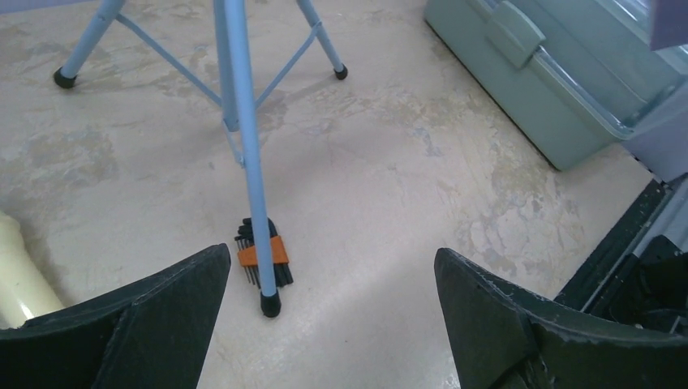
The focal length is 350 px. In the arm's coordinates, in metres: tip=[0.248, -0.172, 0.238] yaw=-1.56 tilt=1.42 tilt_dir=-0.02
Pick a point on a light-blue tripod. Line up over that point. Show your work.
Light-blue tripod: at (235, 80)
Going straight down, the gripper lands at: (289, 347)
Gap right in the image ≈ -0.067 m
Gap up in the image ≈ 0.146 m
Image right, in the arm's axes = (cos(yaw), sin(yaw)) = (cos(-1.56), sin(-1.56)) = (0.011, -1.000)
Image up, in the arm's axes = (-sin(yaw), cos(yaw)) = (1.000, 0.011)
Move = gap right × image right + gap up × image up = -0.067 × (0.011, -1.000) + 0.146 × (1.000, 0.011) = (0.145, 0.069) m
New position = tip + move = (0.248, -0.172) + (0.145, 0.069) = (0.393, -0.103) m
Length of the move = √(0.145² + 0.069²) = 0.161 m
Lined up already (within 0.02 m)? 0.161 ≥ 0.02, so no
